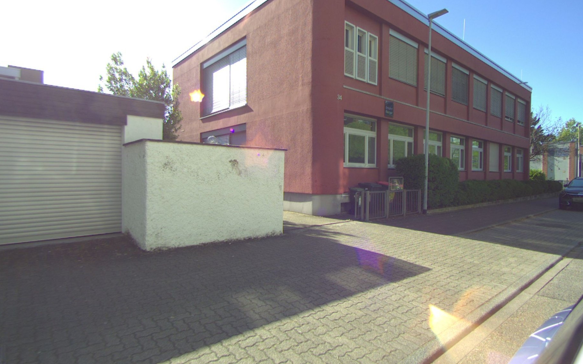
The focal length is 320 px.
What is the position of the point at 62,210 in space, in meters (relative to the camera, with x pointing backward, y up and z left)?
(-6.10, -0.53, 4.43)

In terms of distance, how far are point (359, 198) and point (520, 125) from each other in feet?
70.2

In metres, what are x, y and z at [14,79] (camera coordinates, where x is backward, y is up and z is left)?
(-5.28, 1.67, 4.68)

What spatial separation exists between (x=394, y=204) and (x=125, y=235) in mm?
8201

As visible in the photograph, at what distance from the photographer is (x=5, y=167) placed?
554 cm

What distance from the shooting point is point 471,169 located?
1882cm

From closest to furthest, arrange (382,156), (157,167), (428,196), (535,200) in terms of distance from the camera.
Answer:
(157,167)
(428,196)
(382,156)
(535,200)

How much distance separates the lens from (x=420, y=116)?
47.3 feet

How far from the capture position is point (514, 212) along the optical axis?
513 inches

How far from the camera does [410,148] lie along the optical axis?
15.3m

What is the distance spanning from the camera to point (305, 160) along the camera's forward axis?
11122 mm

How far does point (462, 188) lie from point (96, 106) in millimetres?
14706

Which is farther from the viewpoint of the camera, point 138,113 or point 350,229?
point 350,229

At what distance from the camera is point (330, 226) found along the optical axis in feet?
27.8

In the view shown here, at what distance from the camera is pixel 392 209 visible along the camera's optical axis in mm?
11067

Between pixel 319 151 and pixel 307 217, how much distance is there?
2.20 metres

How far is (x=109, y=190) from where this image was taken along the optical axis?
6.60 metres

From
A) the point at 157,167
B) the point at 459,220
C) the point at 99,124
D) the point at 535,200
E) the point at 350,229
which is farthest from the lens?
the point at 535,200

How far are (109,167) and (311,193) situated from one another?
20.8 feet

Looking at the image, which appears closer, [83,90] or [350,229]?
[83,90]

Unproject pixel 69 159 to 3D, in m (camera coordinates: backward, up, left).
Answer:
(-6.12, 0.43, 4.33)

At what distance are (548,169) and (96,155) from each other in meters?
53.2

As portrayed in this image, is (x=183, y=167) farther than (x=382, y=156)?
No
